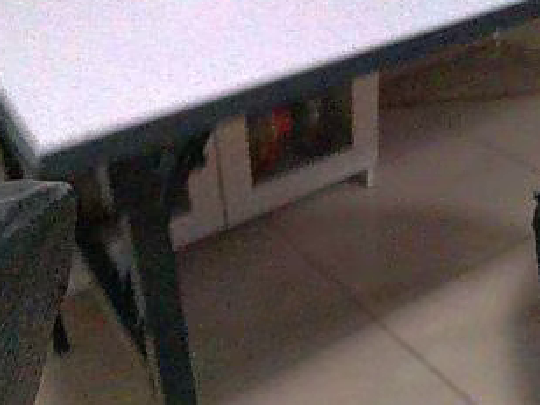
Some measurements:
Prompt: With the surface at <55, 262> as zero, what's the depth of the surface at <18, 86>? I need it in millimeters.
Response: 280 mm.

Prompt: What depth does the camera see the surface at <418, 46> at? I need it in millimeters.
Response: 395 mm.

Prompt: What is the depth value of the surface at <11, 267>? I need it in millimeters.
Response: 77 mm.

Prompt: Which object has the greater depth, the surface at <83, 28> or the surface at <46, 298>?
Response: The surface at <83, 28>.

